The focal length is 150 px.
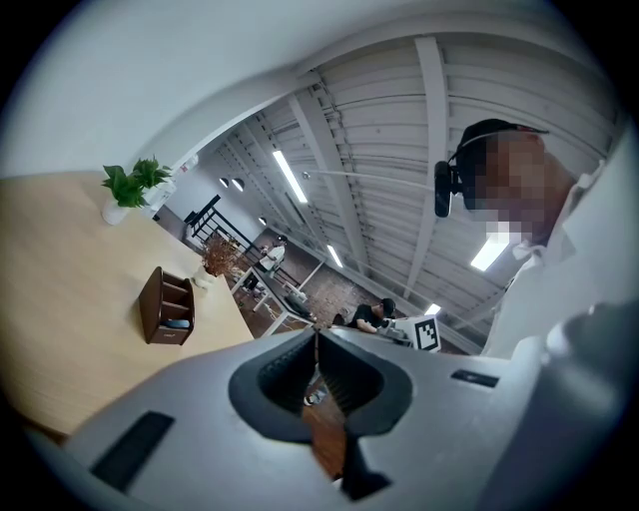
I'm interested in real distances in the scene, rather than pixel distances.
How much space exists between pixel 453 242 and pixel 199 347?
2.808 meters

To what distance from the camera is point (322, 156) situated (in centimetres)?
185.8

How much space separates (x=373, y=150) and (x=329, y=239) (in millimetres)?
2728

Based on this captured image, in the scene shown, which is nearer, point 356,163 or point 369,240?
point 356,163

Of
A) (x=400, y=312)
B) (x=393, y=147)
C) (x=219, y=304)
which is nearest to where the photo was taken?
(x=219, y=304)

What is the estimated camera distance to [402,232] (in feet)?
7.846

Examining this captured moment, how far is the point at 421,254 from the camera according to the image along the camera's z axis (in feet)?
7.062

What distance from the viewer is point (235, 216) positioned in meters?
3.715

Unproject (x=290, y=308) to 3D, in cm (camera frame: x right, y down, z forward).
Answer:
(-31.8, 59.4, 158.0)

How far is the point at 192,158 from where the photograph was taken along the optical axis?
3.842 ft

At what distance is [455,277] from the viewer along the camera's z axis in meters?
2.188

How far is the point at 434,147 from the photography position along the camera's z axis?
36.96 inches

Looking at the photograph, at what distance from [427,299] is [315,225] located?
3.241 metres

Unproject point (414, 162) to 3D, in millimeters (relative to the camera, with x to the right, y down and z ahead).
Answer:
(1094, -1061, 1390)

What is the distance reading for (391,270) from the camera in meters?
3.502

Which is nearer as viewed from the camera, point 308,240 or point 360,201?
point 360,201
